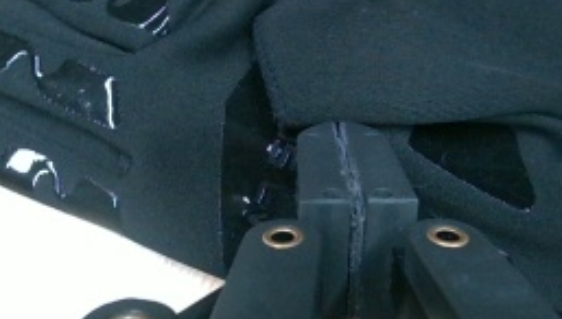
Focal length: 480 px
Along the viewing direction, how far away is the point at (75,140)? 4.0 in.
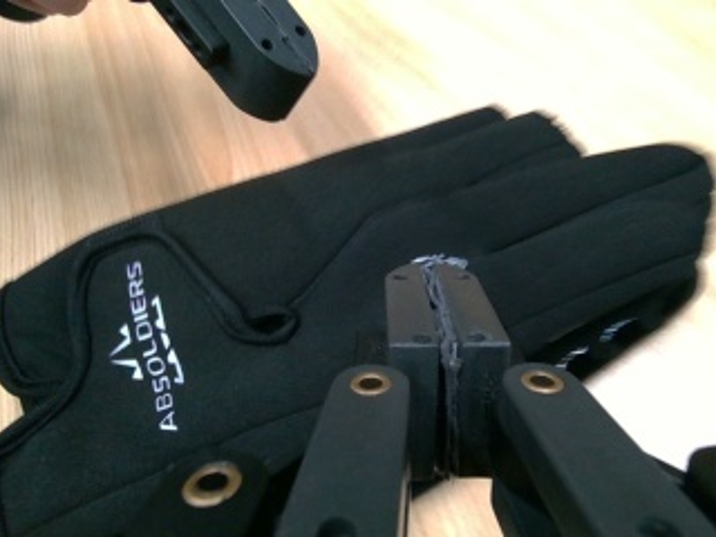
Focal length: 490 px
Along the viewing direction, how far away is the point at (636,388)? 5.4 in.
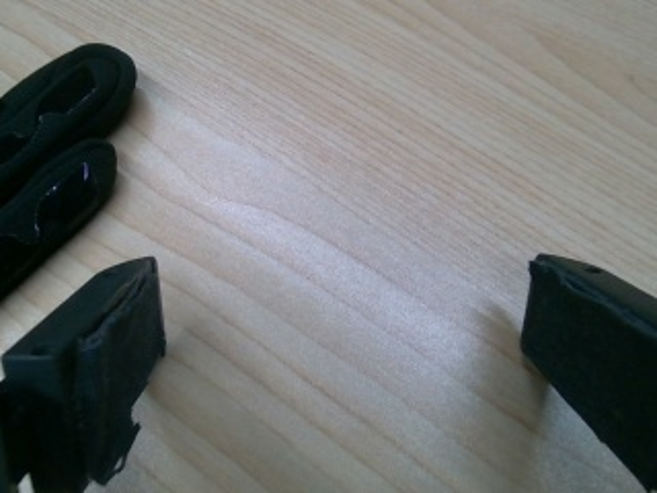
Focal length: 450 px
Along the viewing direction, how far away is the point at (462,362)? 4.1 in.
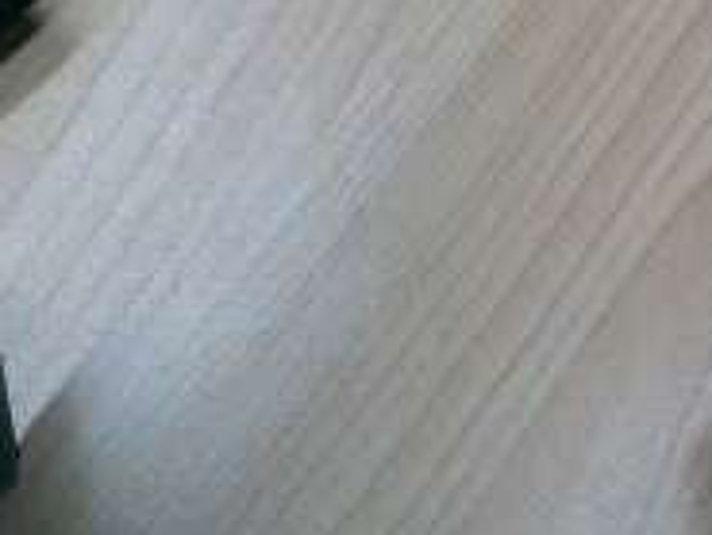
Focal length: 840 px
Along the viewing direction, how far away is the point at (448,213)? 4.3 in.
